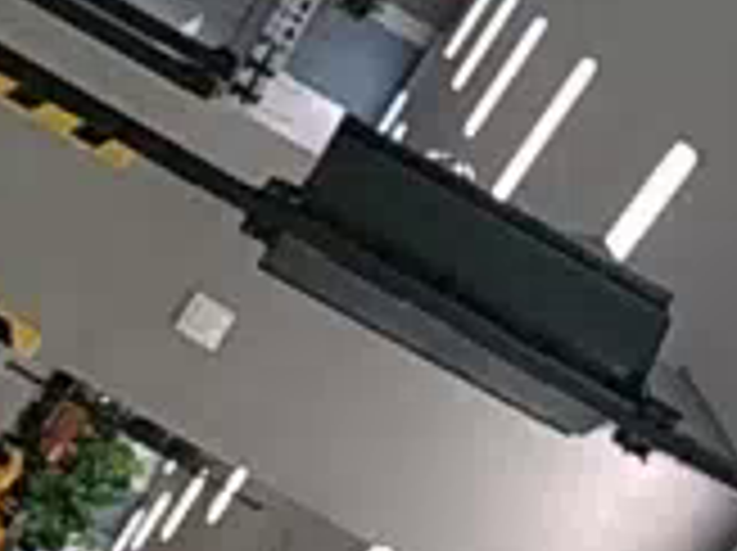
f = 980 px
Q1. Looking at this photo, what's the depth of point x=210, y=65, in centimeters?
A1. It's about 248.5 centimeters away.

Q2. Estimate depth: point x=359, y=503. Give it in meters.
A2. The depth is 2.655 meters.

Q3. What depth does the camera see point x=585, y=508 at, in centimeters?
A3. Close to 264.2 centimeters.

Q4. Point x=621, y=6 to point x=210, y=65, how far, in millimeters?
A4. About 4493 millimeters apart.

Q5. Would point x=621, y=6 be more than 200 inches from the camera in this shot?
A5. Yes

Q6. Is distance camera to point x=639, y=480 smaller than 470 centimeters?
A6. Yes

